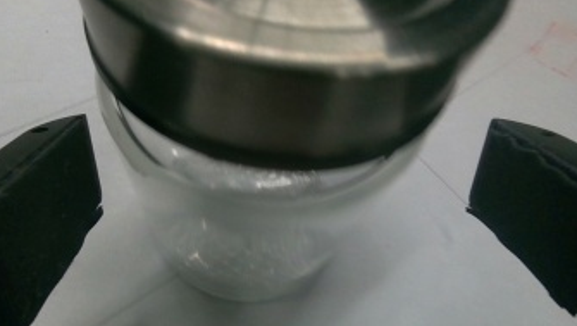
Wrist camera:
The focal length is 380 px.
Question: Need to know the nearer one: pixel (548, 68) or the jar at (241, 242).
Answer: the jar at (241, 242)

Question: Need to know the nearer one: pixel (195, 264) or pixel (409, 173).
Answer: pixel (195, 264)

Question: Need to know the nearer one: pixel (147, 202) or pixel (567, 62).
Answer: pixel (147, 202)

